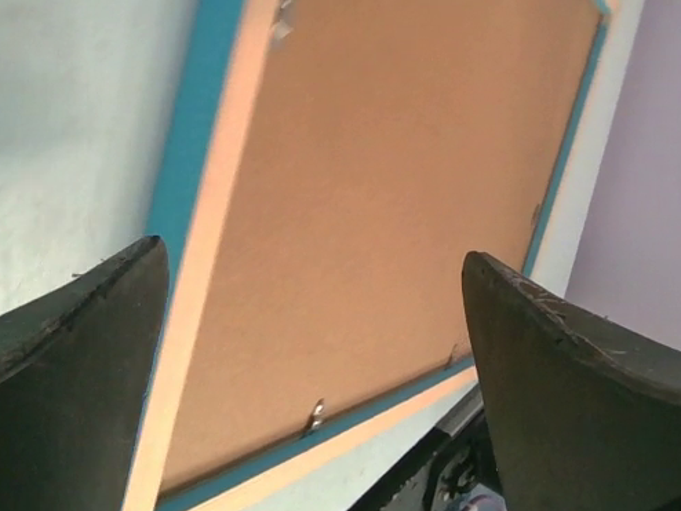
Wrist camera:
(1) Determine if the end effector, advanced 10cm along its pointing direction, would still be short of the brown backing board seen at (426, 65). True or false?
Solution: true
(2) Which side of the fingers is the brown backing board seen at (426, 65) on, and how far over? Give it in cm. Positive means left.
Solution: -5.5
